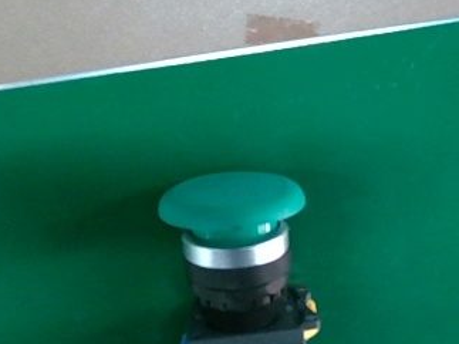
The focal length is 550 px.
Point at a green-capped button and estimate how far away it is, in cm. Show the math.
Location: (233, 208)
Opposite edges: (158, 209), (300, 209)
Size in pixels = 300 - 158 = 142 px
Actual size ≈ 3.9 cm
Depth = focal length × actual size / size in pixels = 550 × 3.9 / 142 = 15.1 cm
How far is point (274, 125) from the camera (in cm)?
15.9
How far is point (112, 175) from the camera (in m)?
0.157
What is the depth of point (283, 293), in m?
0.160
